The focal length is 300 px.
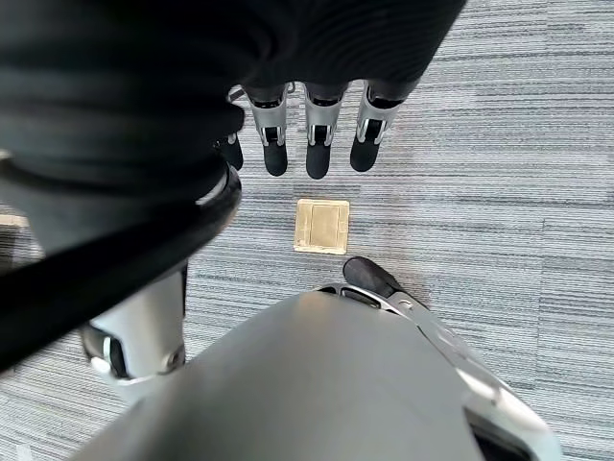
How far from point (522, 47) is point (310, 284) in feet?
1.831

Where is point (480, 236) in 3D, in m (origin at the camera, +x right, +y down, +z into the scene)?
(0.332, -0.014, 0.535)

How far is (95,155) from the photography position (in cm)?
4.9

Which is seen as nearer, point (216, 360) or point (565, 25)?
point (216, 360)

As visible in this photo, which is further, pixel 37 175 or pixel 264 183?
pixel 264 183

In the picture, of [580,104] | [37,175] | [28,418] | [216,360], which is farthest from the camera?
[28,418]

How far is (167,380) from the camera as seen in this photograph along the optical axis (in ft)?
0.272

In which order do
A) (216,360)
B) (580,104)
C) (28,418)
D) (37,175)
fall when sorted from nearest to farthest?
(37,175)
(216,360)
(580,104)
(28,418)

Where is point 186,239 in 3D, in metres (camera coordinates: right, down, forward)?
(-0.022, -0.001, 0.064)

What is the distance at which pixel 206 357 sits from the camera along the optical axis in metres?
0.105

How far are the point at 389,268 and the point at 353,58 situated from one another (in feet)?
1.740

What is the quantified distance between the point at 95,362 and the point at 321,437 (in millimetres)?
65

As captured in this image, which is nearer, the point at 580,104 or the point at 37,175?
the point at 37,175

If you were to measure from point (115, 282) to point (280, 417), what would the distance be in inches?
2.55

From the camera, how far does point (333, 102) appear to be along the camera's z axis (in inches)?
4.83

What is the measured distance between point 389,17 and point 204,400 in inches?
4.02

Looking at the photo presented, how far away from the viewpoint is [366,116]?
0.136m

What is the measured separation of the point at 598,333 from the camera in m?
0.495

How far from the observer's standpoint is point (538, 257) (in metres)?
0.515

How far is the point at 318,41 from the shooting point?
6.0cm

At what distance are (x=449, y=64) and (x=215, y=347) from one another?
0.642 m

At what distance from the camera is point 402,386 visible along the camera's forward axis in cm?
9.5

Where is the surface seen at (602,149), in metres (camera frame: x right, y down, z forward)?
(0.519, -0.159, 0.496)
